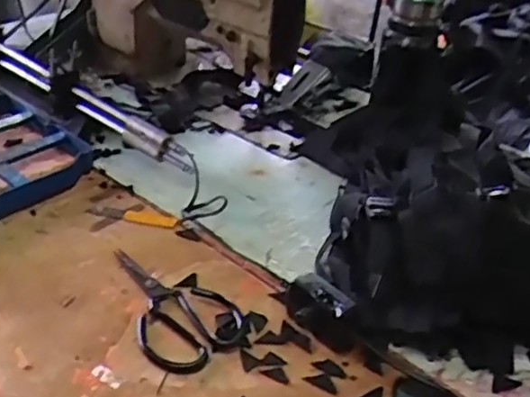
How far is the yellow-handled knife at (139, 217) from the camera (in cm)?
81.0
